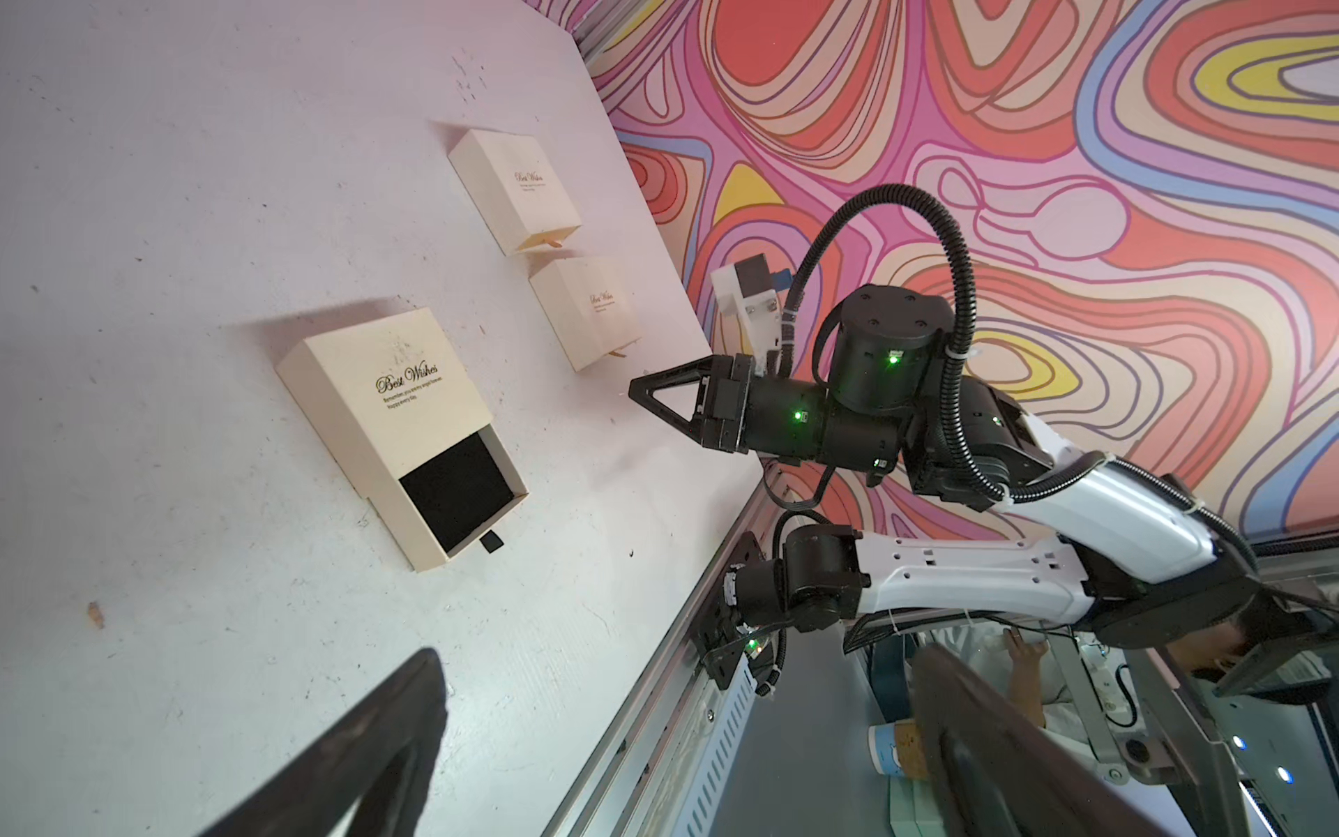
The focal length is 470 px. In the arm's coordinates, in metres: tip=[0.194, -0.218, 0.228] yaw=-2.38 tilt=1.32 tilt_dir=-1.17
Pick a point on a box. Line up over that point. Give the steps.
Box: pixel (383, 390)
Where the gripper would land: (256, 743)
Error right in the image ≈ -0.021 m (measured parallel to the ground, though from here the point appears right of the landing spot)
Error up in the image ≈ 0.147 m
Image right, in the arm's axes = (cos(yaw), sin(yaw)) = (cos(-2.38), sin(-2.38)) = (-0.724, -0.690)
Image up, in the arm's axes = (-sin(yaw), cos(yaw)) = (0.690, -0.724)
Move = error right · image right + error up · image up = -0.021 · (-0.724, -0.690) + 0.147 · (0.690, -0.724) = (0.117, -0.092) m
Goal = tip + move = (0.194, -0.218) + (0.117, -0.092) = (0.311, -0.310) m
Distance to move = √(0.117² + (-0.092)²) = 0.149 m
Already lined up (within 0.02 m)? 0.149 ≥ 0.02, so no
